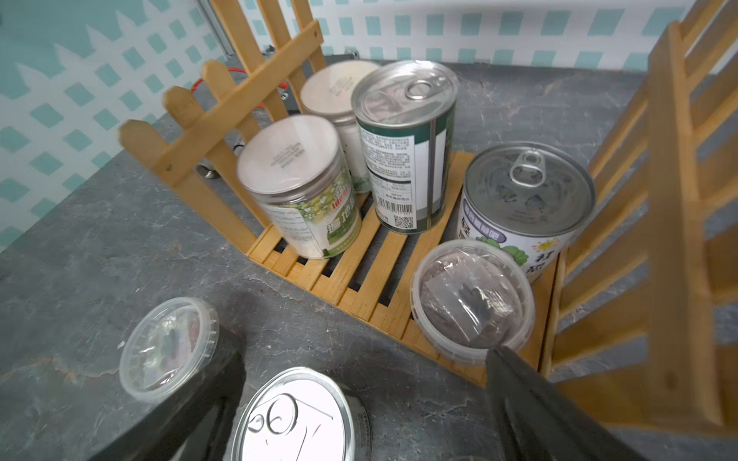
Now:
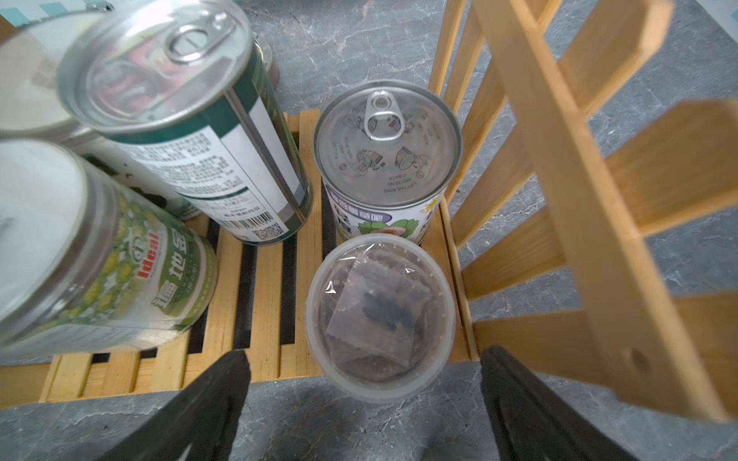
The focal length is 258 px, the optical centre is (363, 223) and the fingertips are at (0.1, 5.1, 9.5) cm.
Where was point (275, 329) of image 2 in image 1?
[378, 290]
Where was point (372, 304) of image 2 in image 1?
[466, 292]
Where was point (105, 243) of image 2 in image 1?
[330, 179]
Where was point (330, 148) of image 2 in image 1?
[477, 176]
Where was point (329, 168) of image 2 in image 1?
[471, 188]
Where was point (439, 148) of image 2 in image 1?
[569, 206]
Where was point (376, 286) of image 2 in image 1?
[475, 280]
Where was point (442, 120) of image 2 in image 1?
[582, 188]
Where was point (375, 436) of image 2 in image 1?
[416, 416]
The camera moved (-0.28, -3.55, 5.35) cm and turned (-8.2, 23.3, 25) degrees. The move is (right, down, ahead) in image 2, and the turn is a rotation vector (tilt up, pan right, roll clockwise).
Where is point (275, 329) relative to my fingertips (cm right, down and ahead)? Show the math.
In image 1: (378, 290)
Lens distortion: small
Without the rotation = (378, 290) rotated by (8.2, -23.3, -25) degrees = (294, 265)
Disparity in y = 265 - 329 = -64 px
Pixels from centre = 265 - 223 = 42 px
Depth = (focal length · move down - pixels from centre · move ahead) / disparity = (258 · (-3.55) - 42 · 5.35) / (-64) = (-915.9 - 224.7) / (-64) = -1140.6 / (-64) = 17.8 cm
Right of the camera ≈ -6.1 cm
Down from the camera ≈ 6.9 cm
From the fingertips = (right, down, depth) - fingertips = (-6.1, 6.9, 17.8) - (0.1, 5.1, 9.5) = (-6.2, 1.8, 8.3) cm
Between the fingers? no
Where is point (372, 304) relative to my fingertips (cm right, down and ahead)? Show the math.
In image 1: (466, 292)
Lens distortion: small
Without the rotation = (466, 292) rotated by (8.2, -23.3, -25) degrees = (368, 227)
Disparity in y = 227 - 304 = -77 px
Pixels from centre = 227 - 223 = 4 px
Depth = (focal length · move down - pixels from centre · move ahead) / disparity = (258 · (-3.55) - 4 · 5.35) / (-77) = (-915.9 - 21.4) / (-77) = -937.3 / (-77) = 12.2 cm
Right of the camera ≈ 0.4 cm
Down from the camera ≈ 3.6 cm
From the fingertips = (right, down, depth) - fingertips = (0.4, 3.6, 12.2) - (0.1, 5.1, 9.5) = (0.3, -1.5, 2.7) cm
Between the fingers? no
